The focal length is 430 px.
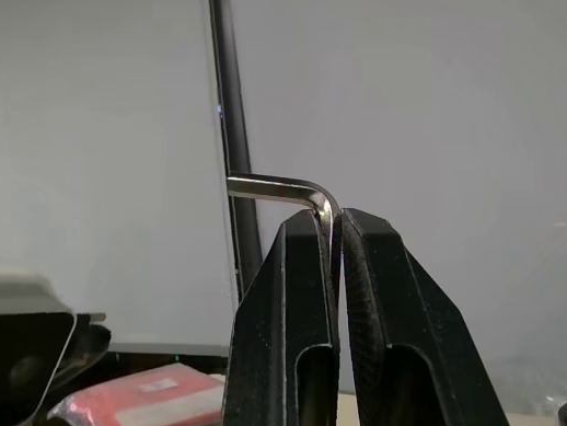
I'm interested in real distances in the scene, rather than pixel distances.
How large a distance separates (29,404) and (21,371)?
0.045 feet

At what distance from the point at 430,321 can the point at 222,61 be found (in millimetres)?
911

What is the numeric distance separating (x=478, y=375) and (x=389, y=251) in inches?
0.91

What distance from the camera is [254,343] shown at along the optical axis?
0.061 m

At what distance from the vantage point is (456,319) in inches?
2.57

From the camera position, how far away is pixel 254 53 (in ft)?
2.878

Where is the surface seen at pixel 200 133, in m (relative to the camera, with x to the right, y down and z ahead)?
(-0.176, -0.170, 0.919)

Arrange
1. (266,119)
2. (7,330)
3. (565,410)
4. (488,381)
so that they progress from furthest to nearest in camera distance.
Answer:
1. (266,119)
2. (565,410)
3. (7,330)
4. (488,381)

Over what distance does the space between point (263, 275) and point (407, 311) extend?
24 mm

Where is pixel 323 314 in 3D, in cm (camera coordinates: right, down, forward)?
(0.6, 1.5, 6.3)

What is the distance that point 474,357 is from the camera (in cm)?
6.1

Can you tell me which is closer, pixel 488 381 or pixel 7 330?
pixel 488 381

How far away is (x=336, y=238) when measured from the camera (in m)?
0.092

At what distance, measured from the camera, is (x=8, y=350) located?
0.116 m

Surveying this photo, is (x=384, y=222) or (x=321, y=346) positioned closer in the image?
(x=321, y=346)

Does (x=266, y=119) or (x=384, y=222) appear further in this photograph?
(x=266, y=119)

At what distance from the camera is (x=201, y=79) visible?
2.995ft

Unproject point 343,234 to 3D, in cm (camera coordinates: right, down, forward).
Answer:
(1.3, 0.5, 9.2)

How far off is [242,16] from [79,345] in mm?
862

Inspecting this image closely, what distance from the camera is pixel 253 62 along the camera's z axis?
88.0 cm

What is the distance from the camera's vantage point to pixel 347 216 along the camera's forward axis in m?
0.089

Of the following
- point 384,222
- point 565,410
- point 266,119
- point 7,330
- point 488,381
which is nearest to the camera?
point 488,381
